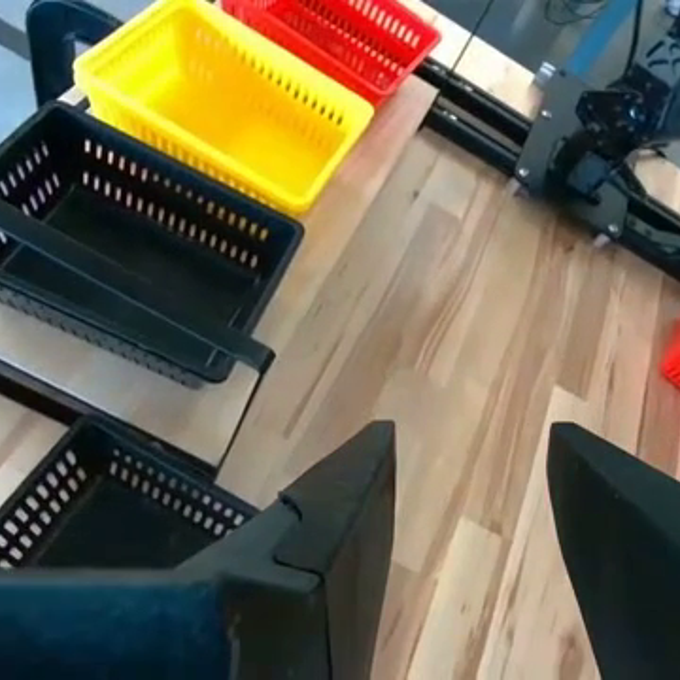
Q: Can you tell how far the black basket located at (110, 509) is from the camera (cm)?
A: 35.1
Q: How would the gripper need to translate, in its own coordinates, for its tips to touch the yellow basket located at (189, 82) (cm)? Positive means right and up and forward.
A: [-18.0, 8.4, 37.1]
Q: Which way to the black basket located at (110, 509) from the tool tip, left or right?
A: left
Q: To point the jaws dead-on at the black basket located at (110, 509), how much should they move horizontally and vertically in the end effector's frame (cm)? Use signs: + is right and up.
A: [-19.4, -15.3]
